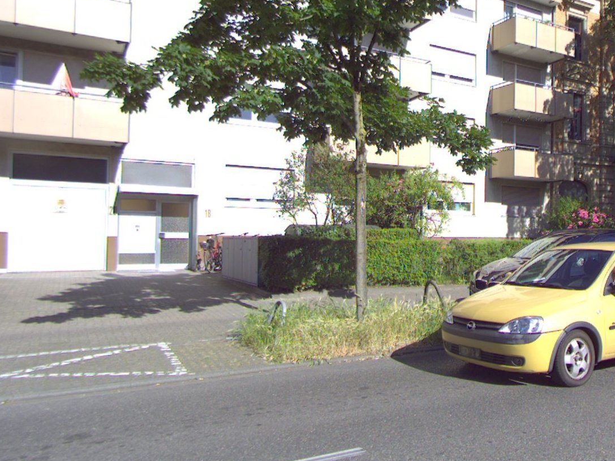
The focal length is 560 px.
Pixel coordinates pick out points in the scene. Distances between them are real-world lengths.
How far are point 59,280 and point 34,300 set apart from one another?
2.84 meters

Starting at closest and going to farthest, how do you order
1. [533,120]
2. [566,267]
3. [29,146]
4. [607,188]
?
[566,267], [29,146], [533,120], [607,188]

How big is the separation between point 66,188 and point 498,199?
16.7 m

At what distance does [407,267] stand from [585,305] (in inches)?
316

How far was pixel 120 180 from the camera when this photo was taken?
17.1 metres

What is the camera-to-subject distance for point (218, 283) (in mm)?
14007

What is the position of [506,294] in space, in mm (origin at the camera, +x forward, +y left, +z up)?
(5941, -2206, -685)

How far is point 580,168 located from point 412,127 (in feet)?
68.7

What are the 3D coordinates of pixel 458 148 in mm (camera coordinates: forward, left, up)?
(9162, -2567, 1338)

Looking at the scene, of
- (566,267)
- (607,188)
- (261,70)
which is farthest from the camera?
(607,188)

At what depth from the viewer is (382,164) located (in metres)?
21.5

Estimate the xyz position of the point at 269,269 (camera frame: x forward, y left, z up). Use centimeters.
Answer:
(1230, 77, -81)

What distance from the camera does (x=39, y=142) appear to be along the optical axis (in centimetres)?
1714

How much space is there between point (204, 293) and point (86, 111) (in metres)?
7.08

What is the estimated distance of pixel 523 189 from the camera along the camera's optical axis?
2458 cm

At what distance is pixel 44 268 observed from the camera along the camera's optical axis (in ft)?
54.6

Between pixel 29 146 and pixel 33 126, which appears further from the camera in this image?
pixel 29 146

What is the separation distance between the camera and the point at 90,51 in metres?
5.61

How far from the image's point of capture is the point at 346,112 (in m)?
8.16

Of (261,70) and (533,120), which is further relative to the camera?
(533,120)

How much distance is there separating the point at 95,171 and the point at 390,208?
916cm

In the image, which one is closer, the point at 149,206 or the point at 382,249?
the point at 382,249

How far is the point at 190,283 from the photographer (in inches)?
546
